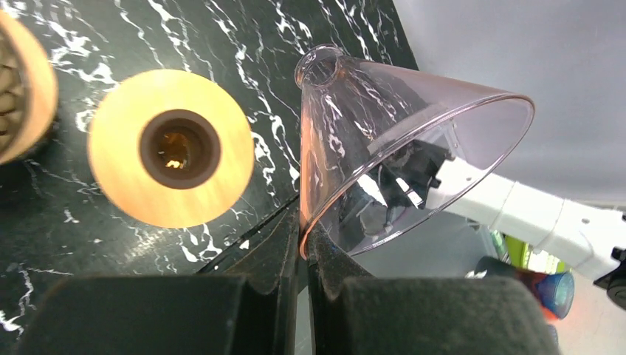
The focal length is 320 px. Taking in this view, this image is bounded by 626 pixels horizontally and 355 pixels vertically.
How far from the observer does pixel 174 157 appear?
250 millimetres

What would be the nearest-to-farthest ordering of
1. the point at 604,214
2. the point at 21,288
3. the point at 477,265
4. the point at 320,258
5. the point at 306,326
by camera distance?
the point at 320,258, the point at 21,288, the point at 604,214, the point at 306,326, the point at 477,265

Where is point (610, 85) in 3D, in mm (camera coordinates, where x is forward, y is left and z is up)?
(466, -448, 140)

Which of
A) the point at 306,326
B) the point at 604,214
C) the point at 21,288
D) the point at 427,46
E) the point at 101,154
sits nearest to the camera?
the point at 101,154

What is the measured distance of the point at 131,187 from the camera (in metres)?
0.224

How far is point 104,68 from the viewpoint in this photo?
0.332 meters

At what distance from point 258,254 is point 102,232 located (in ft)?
1.032

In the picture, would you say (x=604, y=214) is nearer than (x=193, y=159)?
No

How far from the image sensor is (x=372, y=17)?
1.801ft

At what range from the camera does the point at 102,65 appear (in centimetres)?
33.1

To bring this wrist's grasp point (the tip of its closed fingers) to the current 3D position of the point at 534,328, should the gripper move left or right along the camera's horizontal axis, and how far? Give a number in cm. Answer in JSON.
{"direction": "right", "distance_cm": 2.5}

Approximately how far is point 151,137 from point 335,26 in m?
0.380

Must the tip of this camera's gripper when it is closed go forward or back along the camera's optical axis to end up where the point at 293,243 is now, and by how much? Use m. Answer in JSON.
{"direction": "back", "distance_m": 0.043}

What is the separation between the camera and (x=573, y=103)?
511 mm

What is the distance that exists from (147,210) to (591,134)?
2.164ft

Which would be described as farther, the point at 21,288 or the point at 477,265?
the point at 477,265

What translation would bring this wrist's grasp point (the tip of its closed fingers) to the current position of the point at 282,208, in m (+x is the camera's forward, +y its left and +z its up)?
(0.308, 0.033, -0.023)

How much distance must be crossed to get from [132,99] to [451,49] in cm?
57.3

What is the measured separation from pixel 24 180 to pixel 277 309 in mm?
362

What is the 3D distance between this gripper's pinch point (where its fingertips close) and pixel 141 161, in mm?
144

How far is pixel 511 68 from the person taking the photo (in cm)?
54.3

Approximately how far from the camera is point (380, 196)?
0.619 feet

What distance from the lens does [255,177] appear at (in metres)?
0.432

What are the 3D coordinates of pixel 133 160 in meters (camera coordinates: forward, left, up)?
(0.225, 0.123, 0.015)

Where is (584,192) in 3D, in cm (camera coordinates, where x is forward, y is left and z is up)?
(58.4, -51.3, -2.2)

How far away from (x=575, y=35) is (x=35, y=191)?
0.707m
